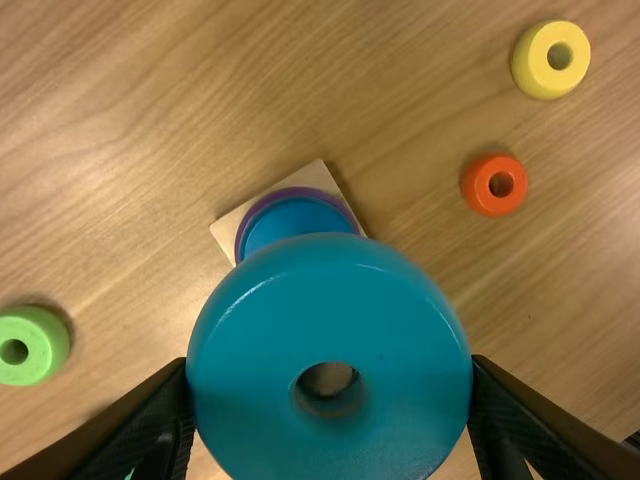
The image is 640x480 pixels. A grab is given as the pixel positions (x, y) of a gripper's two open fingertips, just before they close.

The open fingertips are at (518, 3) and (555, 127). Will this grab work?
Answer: Yes

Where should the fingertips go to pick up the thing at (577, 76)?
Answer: [[525, 14], [557, 112]]

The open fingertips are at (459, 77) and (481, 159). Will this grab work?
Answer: No

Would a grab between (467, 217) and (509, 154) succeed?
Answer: Yes

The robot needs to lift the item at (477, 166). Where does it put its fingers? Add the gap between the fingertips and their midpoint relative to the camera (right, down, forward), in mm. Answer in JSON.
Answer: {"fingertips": [[485, 229], [491, 140]], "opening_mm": 62, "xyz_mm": [116, -37, 274]}

